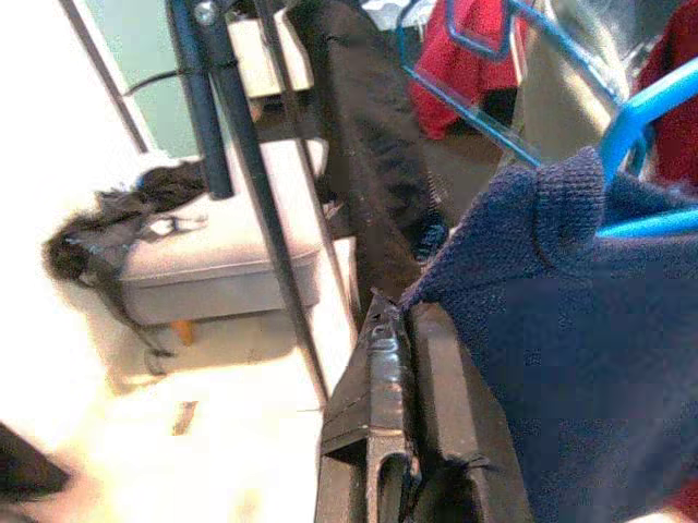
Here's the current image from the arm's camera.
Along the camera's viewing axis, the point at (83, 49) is 104 cm out.
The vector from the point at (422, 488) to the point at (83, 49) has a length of 128 cm.
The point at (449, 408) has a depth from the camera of 7 cm.
